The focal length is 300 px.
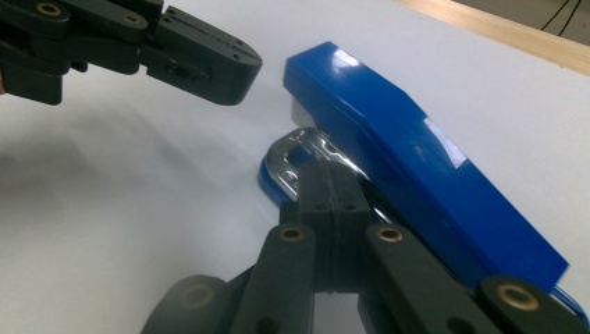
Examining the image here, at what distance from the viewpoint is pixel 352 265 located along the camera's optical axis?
0.239 ft

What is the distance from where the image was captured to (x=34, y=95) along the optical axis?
0.11 meters

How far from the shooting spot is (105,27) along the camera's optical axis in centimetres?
9.4

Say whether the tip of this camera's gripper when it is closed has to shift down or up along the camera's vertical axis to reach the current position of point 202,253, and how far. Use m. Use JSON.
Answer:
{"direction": "down", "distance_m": 0.030}

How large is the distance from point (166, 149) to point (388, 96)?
0.398 feet

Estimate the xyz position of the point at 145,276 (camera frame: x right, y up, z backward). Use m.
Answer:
(-0.060, -0.044, -0.121)

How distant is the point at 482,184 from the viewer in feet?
0.30

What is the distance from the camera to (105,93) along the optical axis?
19.8cm

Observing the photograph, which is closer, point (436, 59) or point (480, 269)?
point (480, 269)

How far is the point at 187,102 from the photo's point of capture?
192 millimetres

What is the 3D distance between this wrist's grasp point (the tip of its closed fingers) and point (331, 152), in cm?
1.3

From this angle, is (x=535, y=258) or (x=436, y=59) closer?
(x=535, y=258)

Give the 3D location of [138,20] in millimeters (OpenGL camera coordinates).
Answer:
(-52, 49, -101)

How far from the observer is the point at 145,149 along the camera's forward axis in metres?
0.17

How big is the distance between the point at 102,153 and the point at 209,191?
0.07 metres

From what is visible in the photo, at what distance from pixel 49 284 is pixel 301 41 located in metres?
0.21

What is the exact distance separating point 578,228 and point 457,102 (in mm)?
91

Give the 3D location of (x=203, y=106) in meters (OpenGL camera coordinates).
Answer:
(-0.057, 0.037, -0.189)

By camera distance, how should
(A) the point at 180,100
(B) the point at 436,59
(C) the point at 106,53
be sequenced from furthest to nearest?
(B) the point at 436,59
(A) the point at 180,100
(C) the point at 106,53

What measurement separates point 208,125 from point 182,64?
0.07 m

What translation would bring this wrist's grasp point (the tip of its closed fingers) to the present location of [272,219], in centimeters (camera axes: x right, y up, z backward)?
(-1.9, -1.7, -2.5)

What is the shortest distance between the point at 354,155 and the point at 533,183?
11.2 centimetres

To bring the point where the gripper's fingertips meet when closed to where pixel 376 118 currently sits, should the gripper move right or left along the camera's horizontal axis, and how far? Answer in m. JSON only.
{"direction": "right", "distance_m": 0.018}

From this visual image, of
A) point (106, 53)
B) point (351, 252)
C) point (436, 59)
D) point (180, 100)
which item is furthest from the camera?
point (436, 59)

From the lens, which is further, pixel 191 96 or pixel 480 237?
pixel 191 96

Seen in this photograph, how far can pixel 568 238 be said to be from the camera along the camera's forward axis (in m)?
0.13

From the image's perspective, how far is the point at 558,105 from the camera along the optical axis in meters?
0.19
